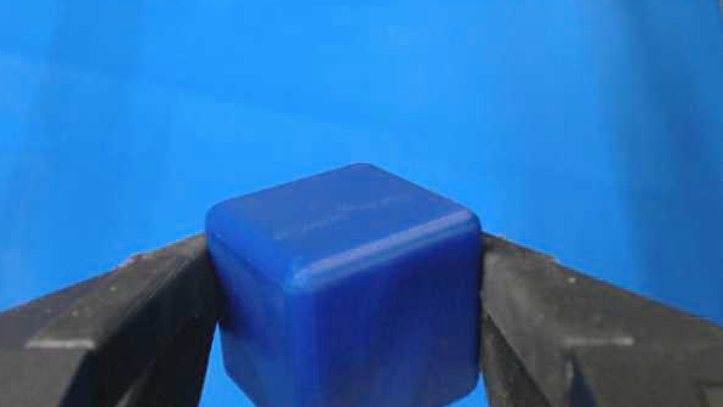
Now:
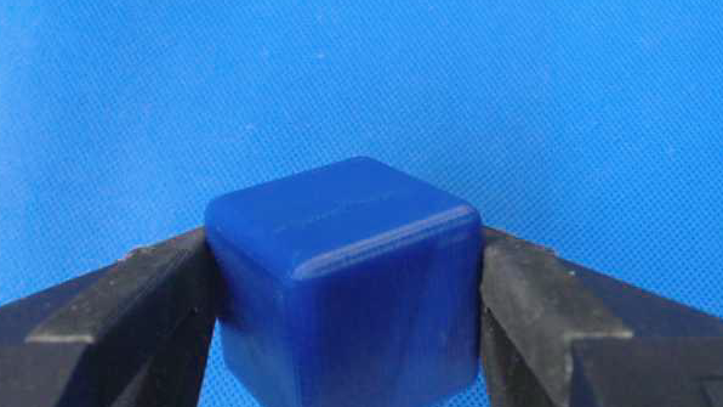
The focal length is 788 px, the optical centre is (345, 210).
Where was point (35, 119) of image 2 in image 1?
[28, 278]
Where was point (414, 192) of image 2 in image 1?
moved
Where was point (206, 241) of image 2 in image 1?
on the gripper
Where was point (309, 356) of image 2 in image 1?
moved
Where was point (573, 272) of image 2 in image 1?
on the gripper
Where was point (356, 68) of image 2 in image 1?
hidden
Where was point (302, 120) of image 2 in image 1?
hidden
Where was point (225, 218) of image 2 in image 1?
moved
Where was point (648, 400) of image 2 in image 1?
on the gripper
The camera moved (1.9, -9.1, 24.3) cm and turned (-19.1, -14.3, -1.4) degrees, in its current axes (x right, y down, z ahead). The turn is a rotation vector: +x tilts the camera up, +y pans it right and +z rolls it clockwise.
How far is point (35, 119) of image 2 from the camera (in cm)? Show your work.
In image 1: (28, 278)
Lens distortion: small
Corrected for the turn = (28, 278) rotated by (19.1, 14.3, 1.4) degrees = (237, 9)
Shift in x = 237 − 35 = 202 px
Pixels from centre = 237 − 345 = -108 px
Depth = (focal length × move right − pixels from centre × move ahead) / shift = (788 × 1.9 − (-108) × 24.3) / 202 = (1497.2 − (-2624.4)) / 202 = 4121.6 / 202 = 20.4 cm
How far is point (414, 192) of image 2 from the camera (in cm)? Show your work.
In image 1: it moved, so can't triangulate
Depth by eye ≈ 13.8 cm
